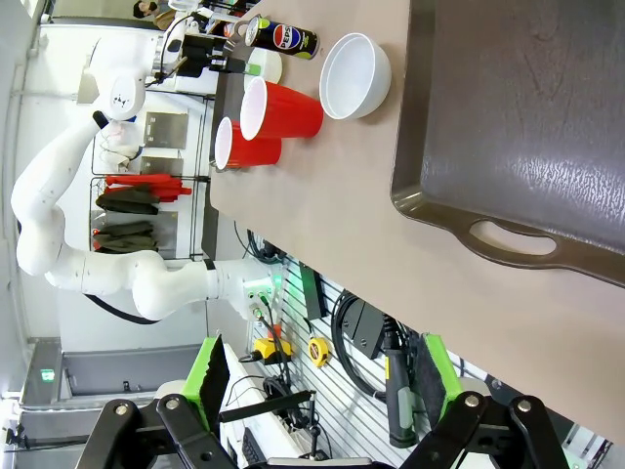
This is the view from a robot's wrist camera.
The offset in depth of the spot at pixel x=67, y=344 relative to the spot at pixel x=483, y=358 is 367.1 centimetres.
From the viewpoint, the spot at pixel x=154, y=219 is farther than the spot at pixel x=340, y=391 by approximately 328.0 centimetres.
The z-distance from the camera to the spot at pixel x=127, y=221 is 382.9 centimetres.
